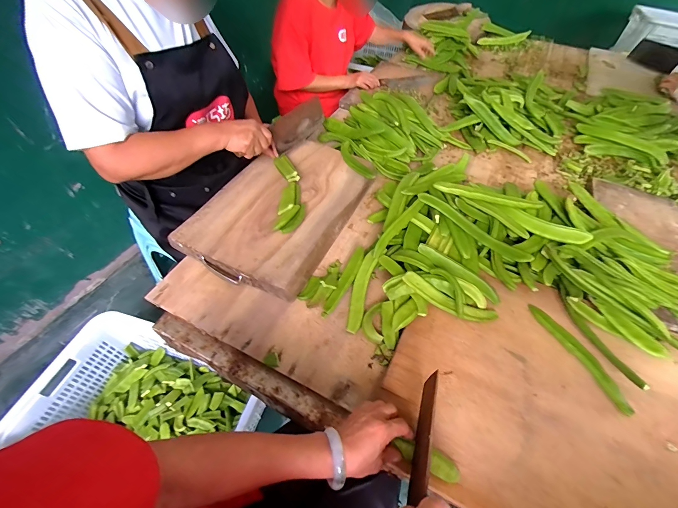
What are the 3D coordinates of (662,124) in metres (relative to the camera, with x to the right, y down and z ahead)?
(0.996, -0.397, 0.967)

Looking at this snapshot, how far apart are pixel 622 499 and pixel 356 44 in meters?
1.46

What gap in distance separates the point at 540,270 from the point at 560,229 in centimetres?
9.7

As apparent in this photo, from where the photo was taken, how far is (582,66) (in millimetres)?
1376

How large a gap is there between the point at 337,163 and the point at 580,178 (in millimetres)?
691

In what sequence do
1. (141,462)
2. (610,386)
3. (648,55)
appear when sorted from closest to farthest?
(141,462) < (610,386) < (648,55)

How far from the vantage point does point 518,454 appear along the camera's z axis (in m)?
0.46

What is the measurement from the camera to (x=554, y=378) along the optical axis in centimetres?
52.2

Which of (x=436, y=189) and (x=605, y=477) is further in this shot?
(x=436, y=189)

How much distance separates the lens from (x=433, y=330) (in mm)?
574

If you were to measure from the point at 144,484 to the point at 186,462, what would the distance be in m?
0.04

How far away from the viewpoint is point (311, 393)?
0.53 metres

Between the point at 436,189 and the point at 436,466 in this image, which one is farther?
the point at 436,189

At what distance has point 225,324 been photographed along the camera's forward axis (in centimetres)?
60.0

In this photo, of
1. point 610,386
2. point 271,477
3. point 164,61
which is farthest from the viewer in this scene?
point 164,61

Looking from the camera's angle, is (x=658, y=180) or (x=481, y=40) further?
(x=481, y=40)

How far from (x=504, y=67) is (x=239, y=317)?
4.881ft

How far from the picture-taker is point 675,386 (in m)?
0.51

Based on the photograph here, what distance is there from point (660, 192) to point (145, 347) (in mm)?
1654

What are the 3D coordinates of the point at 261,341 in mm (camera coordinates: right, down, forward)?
(-141, 160, 574)

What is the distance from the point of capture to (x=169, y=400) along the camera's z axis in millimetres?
1000

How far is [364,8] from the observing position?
3.853 feet

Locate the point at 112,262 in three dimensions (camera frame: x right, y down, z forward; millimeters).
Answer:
(-1036, 39, 1441)
